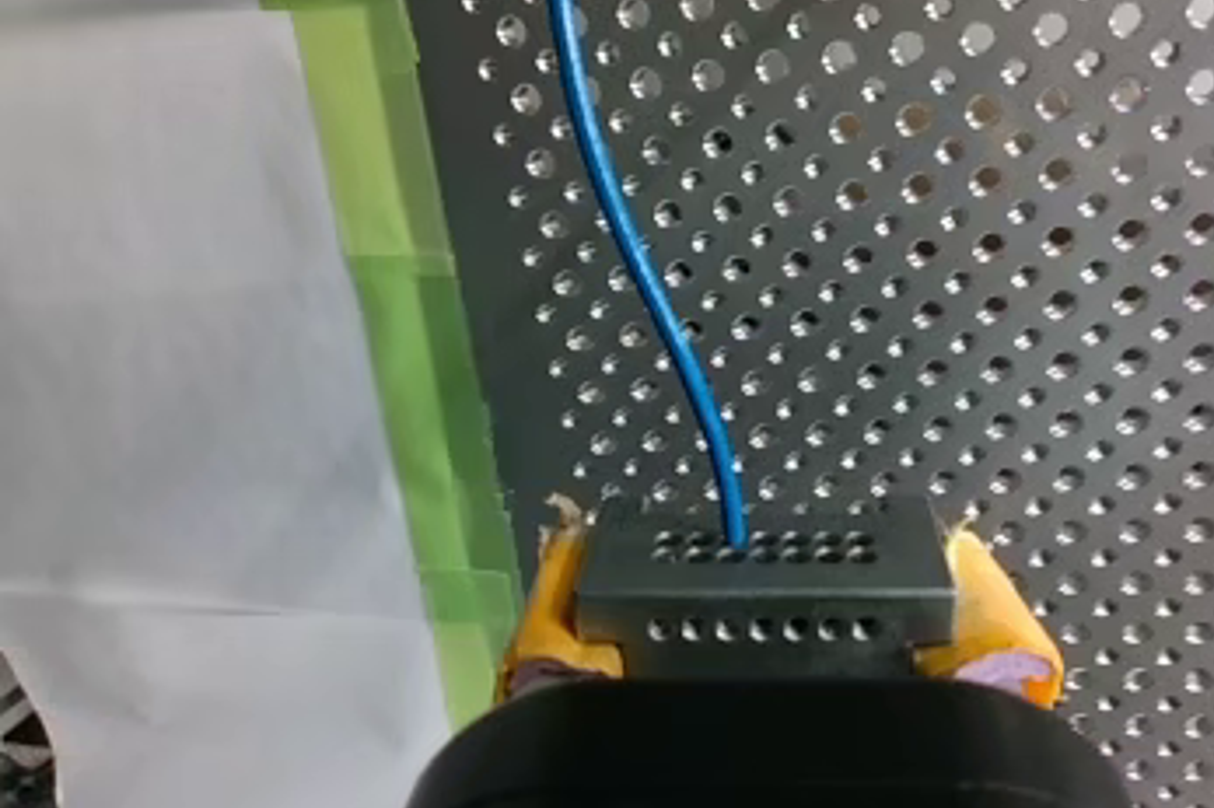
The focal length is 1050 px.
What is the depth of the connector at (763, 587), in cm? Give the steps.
True size ≈ 4.2 cm
Edge pixels: (579, 587), (953, 587)
Size in pixels = 953 - 579 = 374 px
Distance = focal length * true size / size in pixels = 1050 * 4.2 / 374 = 11.8 cm
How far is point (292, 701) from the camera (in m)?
0.475
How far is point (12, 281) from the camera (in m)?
0.419
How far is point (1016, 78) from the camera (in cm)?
30.5
